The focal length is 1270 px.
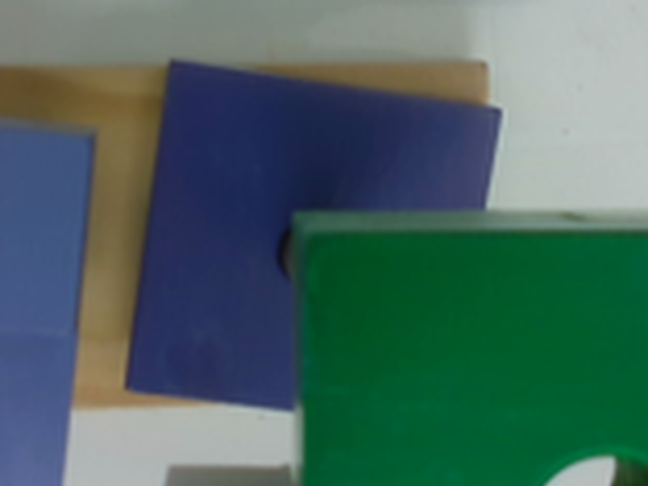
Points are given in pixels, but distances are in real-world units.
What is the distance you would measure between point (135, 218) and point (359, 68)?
0.068 metres

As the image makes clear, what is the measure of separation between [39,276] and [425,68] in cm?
12.3

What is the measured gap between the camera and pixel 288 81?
292 mm

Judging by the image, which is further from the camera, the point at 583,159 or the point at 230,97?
the point at 583,159

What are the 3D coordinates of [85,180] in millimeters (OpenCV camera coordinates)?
(-45, -12, 238)

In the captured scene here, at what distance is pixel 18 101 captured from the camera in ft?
0.989

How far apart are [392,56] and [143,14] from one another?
65mm

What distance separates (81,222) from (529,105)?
142 millimetres

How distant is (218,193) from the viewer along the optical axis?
295mm

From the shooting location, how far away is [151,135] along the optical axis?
0.999ft

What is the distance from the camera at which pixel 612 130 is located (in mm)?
338

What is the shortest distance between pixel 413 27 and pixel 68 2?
88mm

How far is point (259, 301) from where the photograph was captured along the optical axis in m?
0.299

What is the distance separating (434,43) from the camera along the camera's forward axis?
0.329 metres

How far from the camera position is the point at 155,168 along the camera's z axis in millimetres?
296

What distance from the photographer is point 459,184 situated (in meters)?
0.298

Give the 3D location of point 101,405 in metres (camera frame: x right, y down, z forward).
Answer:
(-0.054, 0.040, 0.312)

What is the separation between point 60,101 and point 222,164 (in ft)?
0.143

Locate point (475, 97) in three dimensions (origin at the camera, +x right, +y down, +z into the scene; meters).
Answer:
(0.038, -0.036, 0.317)
